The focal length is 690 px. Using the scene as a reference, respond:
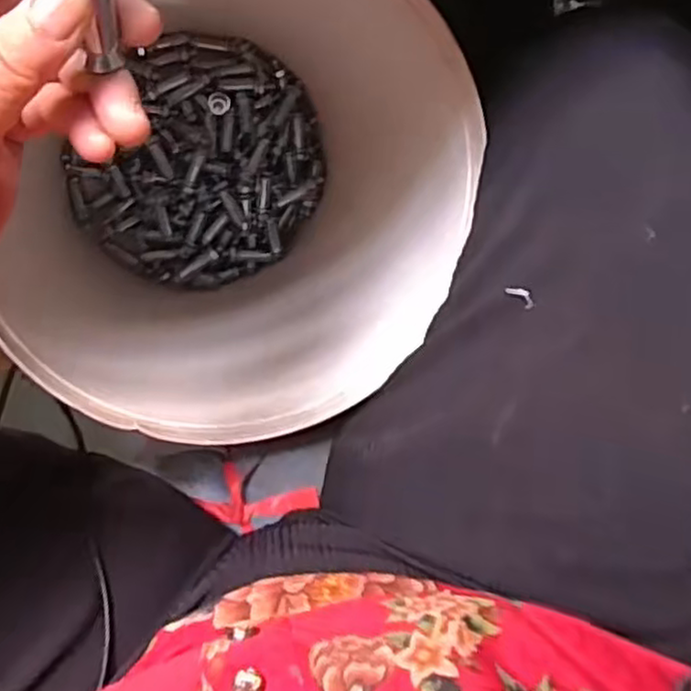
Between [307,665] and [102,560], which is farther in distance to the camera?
[102,560]

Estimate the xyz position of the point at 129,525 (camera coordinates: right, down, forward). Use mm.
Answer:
(-122, 93, 395)

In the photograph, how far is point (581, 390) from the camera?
14.70 inches

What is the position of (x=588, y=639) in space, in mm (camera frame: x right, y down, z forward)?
(83, 100, 307)

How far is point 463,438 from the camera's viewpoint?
394mm

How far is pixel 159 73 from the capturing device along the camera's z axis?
634mm

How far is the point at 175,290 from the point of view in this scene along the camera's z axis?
0.703m

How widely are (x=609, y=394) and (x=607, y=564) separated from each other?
80mm

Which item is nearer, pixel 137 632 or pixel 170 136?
pixel 137 632

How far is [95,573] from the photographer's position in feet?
1.192

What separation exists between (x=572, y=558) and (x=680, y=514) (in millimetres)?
55

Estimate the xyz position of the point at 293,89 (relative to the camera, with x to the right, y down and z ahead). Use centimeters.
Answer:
(-5.5, -26.3, 66.5)

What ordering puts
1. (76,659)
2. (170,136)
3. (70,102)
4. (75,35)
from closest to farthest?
(75,35)
(70,102)
(76,659)
(170,136)

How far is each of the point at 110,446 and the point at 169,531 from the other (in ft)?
0.756

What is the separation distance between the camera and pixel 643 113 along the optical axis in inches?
13.32

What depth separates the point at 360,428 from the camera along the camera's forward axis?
426 millimetres

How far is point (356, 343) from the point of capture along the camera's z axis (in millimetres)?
484

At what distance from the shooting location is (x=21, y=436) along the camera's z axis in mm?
365

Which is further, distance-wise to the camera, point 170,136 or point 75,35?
point 170,136

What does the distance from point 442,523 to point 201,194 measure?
399 mm

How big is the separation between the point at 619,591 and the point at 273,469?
0.195 m

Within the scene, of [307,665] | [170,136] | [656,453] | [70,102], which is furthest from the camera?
[170,136]

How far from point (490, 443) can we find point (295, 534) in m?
0.117
